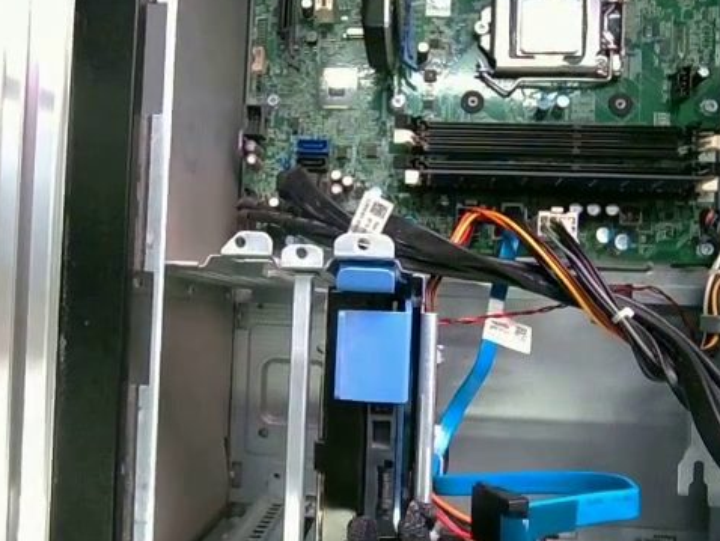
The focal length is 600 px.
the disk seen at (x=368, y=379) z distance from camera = 17.0 cm
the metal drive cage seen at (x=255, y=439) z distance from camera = 32.2 cm
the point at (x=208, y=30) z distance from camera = 26.6 cm
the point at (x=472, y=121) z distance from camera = 31.5 cm
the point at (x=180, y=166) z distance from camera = 23.7 cm
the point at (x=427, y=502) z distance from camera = 17.4 cm
